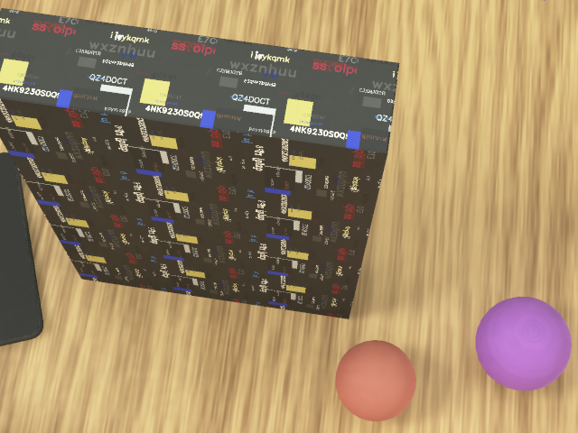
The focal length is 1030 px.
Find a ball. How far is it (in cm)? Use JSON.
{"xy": [376, 381], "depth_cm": 69.7}
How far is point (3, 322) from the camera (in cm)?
75.9
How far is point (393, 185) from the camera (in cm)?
81.1
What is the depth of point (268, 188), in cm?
55.9
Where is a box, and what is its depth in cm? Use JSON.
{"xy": [198, 157], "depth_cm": 53.5}
